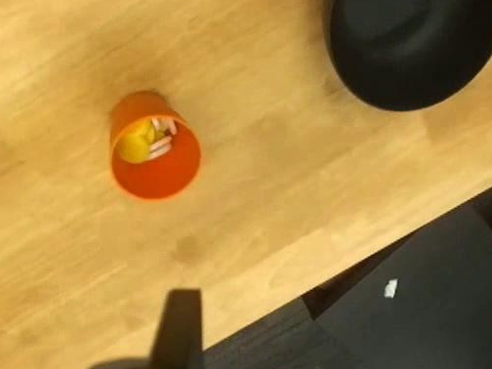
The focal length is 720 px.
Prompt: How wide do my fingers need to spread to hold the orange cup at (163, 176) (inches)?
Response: About 3 in

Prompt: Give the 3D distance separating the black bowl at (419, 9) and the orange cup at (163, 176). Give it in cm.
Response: About 29 cm

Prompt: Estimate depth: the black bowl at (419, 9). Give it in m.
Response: About 0.67 m

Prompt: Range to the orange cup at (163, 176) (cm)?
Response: About 62 cm

